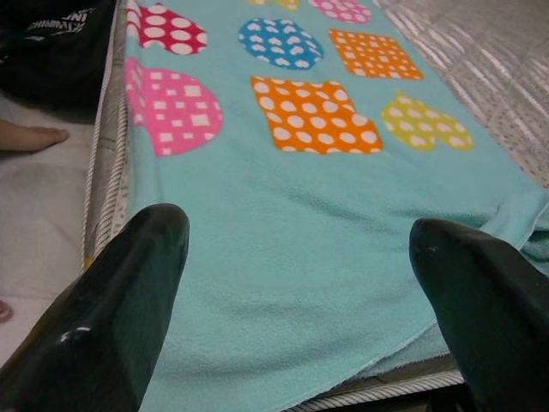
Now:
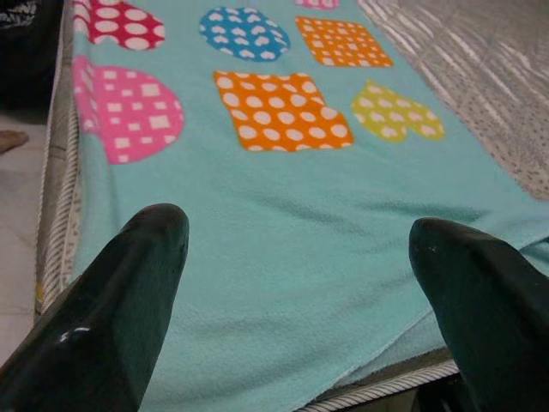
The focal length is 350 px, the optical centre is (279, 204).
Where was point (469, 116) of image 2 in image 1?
[499, 130]
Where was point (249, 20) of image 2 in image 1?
[285, 30]
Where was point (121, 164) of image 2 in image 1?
[164, 156]
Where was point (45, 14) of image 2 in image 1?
[94, 22]
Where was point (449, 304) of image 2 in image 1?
on the gripper
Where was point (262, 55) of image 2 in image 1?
[296, 63]
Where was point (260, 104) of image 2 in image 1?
[294, 108]
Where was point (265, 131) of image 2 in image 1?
[298, 134]
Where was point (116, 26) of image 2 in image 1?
[163, 32]
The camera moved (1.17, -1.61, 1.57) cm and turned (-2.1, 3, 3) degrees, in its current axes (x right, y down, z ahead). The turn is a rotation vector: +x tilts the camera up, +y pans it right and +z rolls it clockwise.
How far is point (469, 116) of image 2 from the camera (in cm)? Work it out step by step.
In image 1: (499, 130)
Lens distortion: small
With the camera's turn undone = (499, 130) rotated by (2.1, -3, -3) degrees = (472, 108)
Shift in y = 108 - 116 = -8 px, too small to triangulate
Estimated depth ≈ 52.9 cm
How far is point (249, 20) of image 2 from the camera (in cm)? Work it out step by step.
In image 1: (285, 30)
Lens distortion: small
With the camera's turn undone = (285, 30) rotated by (2.1, -3, -3) degrees = (257, 14)
Shift in x = 257 - 249 = 8 px, too small to triangulate
Estimated depth ≈ 53.1 cm
